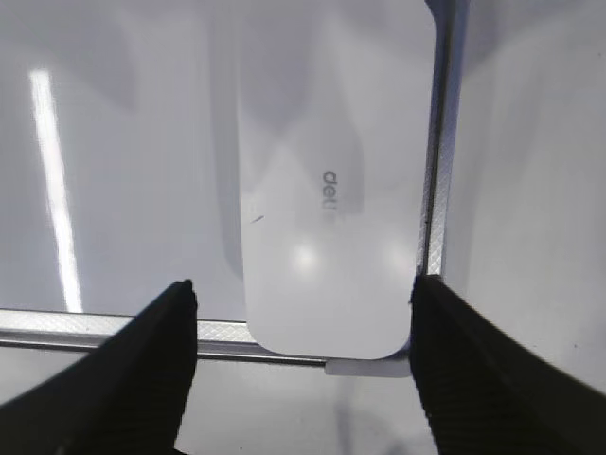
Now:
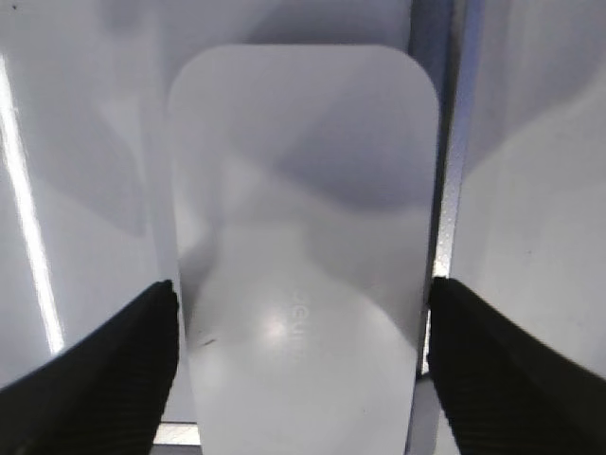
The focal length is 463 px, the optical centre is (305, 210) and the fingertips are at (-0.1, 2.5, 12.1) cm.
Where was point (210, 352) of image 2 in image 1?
[258, 227]
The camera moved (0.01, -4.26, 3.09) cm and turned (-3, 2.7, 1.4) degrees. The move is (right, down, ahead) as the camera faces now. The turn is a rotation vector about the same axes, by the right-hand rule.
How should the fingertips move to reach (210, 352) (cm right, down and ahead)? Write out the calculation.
In image 1: (258, 227)
Lens distortion: small
With the camera's turn undone = (258, 227) rotated by (3, -2.7, -1.4) degrees = (236, 204)
Disparity in y = 204 - 352 = -148 px
Pixels from centre = 204 - 210 = -6 px
Depth = (focal length · move down - pixels from centre · move ahead) / disparity = (463 · (-4.26) - (-6) · 3.09) / (-148) = (-1972.38 - (-18.54)) / (-148) = -1953.84 / (-148) = 13.2 cm
Right of the camera = (x - centre x) · depth / focal length = (210 - 305) · 13.2 / 463 = -2.7 cm
Down from the camera = (y - centre y) · depth / focal length = (352 - 210) · 13.2 / 463 = 4.0 cm
From the fingertips = (right, down, depth) - fingertips = (-2.7, 4.0, 13.2) - (-0.1, 2.5, 12.1) = (-2.6, 1.5, 1.1) cm
Between the fingers? no
